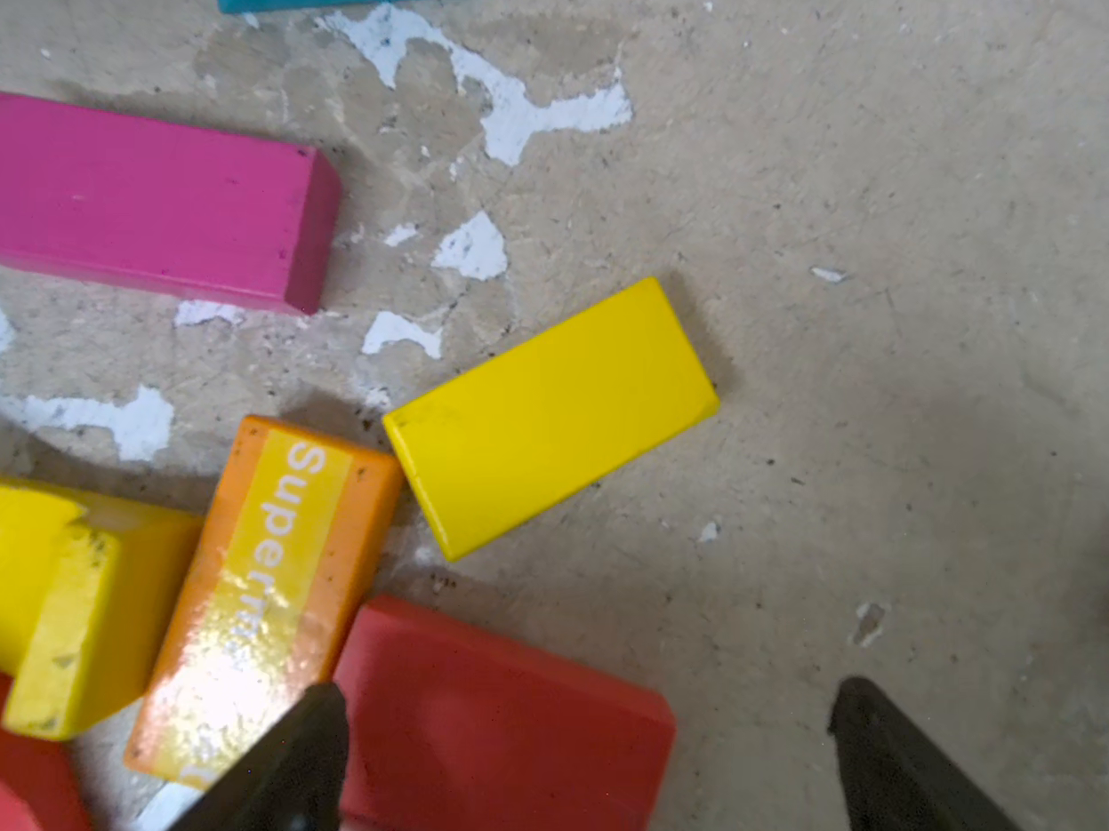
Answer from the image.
(1) Is the yellow bar at column 554, row 418 slimmer than 6 centimeters?
A) No
B) Yes
Solution: B
(2) If you start at the red bar at column 502, row 724 and move toward the yellow bar at column 554, row 418 in the picture, do you go down or up?
A) down
B) up
Solution: B
(3) The orange bar at column 271, row 585 remains still. In the picture, must the yellow bar at column 554, row 418 travel down or up to get to it?
A) down
B) up
Solution: A
(4) For a robot that picked up the red bar at column 502, row 724, which way would it carry it to reach the orange bar at column 271, row 585, left or right in the frame?
A) left
B) right
Solution: A
(5) Where is the yellow bar at column 554, row 418 relative to the orange bar at column 271, row 585 in the image, left or right?
A) left
B) right
Solution: B
